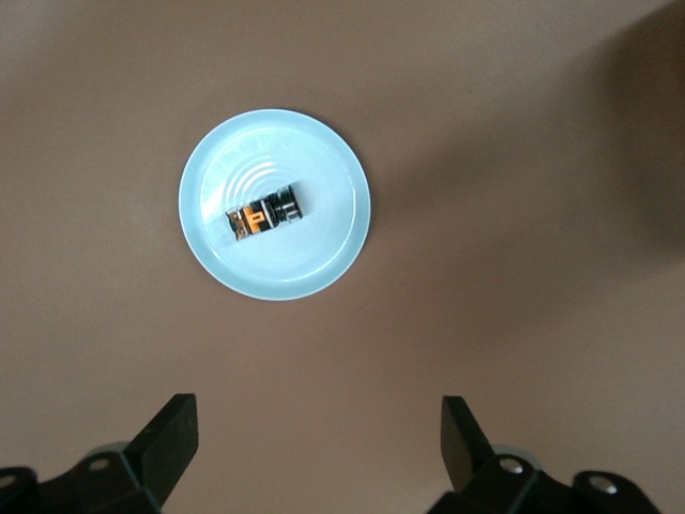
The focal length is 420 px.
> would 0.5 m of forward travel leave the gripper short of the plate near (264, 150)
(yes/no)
no
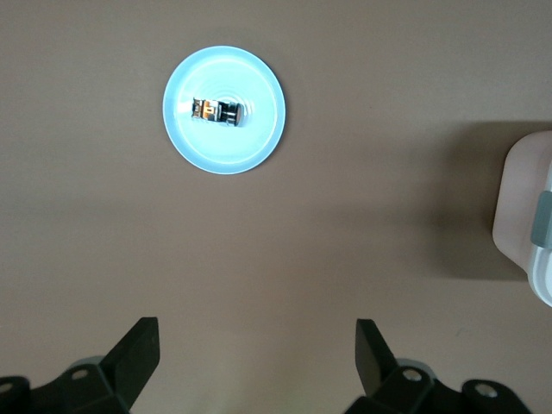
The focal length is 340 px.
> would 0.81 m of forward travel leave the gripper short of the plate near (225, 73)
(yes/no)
no
